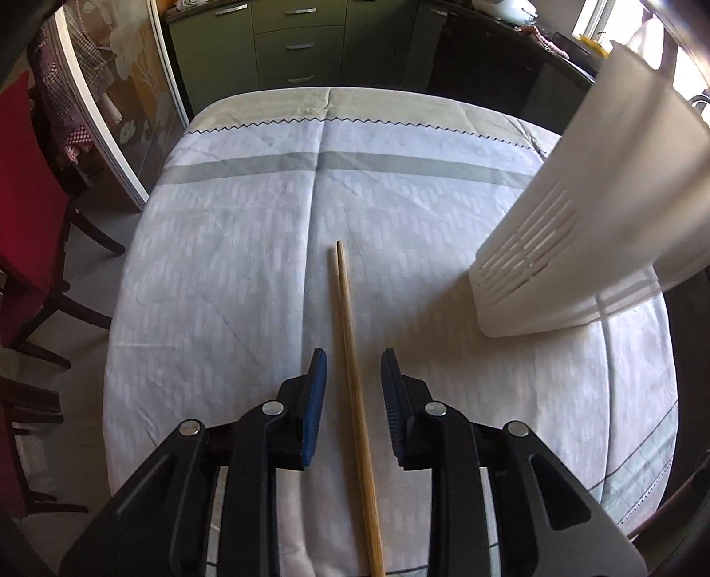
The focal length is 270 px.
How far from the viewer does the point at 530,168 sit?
0.719 ft

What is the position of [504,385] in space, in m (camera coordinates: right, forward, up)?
(0.091, 0.139, -0.057)

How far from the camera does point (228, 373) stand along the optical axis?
132mm

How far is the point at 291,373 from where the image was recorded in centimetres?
13.5

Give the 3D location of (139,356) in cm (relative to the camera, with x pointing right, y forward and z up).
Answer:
(-13.3, 12.8, -4.1)

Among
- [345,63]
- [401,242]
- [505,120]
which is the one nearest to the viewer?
[401,242]

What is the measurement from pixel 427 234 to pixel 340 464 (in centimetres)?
14.8

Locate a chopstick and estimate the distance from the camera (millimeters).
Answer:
[351,351], 142 millimeters

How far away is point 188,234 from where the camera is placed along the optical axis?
16.2 centimetres

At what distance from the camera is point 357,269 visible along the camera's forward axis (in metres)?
0.16

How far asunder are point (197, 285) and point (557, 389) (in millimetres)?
246

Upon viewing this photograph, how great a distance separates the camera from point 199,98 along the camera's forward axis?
1.04 meters

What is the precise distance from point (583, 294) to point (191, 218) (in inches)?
9.03

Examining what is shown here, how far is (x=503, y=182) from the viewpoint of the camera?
8.06 inches

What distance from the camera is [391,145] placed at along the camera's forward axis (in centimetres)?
20.8

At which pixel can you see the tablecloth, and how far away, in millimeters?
(222, 249), 160 millimeters

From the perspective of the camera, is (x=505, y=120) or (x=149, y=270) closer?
(x=149, y=270)

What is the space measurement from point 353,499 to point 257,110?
32.6cm

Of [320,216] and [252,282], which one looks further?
[320,216]
